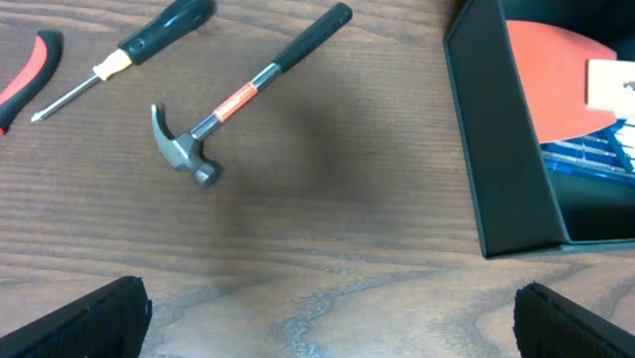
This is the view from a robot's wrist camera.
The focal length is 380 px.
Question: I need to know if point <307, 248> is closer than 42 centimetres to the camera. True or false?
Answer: True.

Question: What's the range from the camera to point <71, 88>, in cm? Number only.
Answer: 27

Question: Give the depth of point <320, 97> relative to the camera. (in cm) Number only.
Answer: 28

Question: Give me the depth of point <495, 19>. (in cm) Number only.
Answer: 24

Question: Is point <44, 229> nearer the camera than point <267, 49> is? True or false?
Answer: True.

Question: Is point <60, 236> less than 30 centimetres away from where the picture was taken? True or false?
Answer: True.

